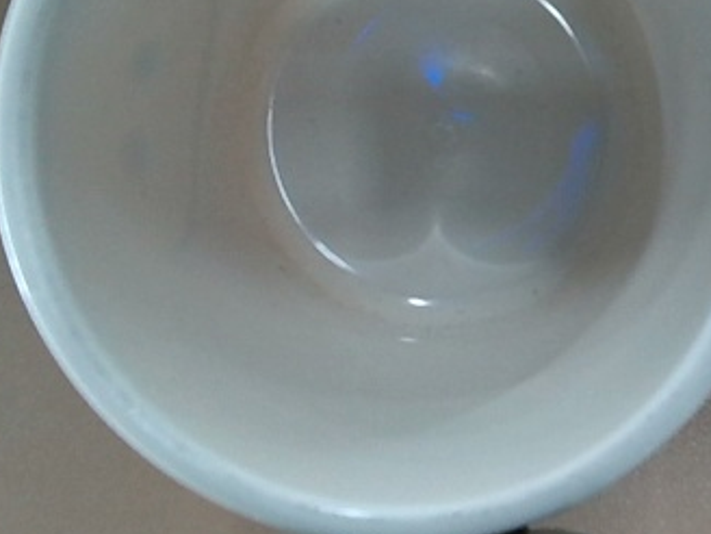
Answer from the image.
[request] how far between point [365, 380] and point [605, 90]
Report lengths in inches. Answer in JSON.
[reply] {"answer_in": 2.9}
[request] What's the depth to point [131, 48], in inches? Answer in JSON.
[reply] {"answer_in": 5.4}
[request] the depth at point [241, 491], in inches? Answer in JSON.
[reply] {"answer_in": 4.3}
[request] What's the length of the vector from point [595, 61] to point [131, 48], in inches? Answer in JSON.
[reply] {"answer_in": 3.4}
[request] At what distance from the camera does point [311, 48] appear, in inches? Answer in JSON.
[reply] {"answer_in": 6.9}
